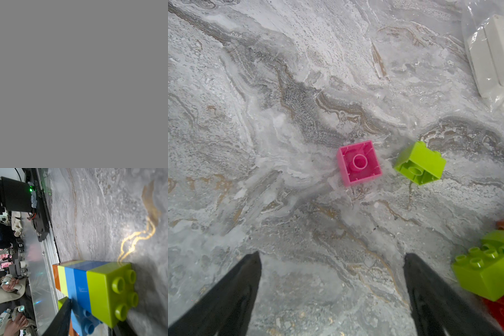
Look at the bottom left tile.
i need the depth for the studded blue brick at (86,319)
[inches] 3.2 in
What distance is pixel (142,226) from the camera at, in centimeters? 6.2 cm
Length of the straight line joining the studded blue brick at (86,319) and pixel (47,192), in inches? 8.3 in
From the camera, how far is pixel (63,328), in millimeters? 69 mm
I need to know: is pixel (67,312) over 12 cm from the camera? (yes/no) No
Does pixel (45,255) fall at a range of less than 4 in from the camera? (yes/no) No
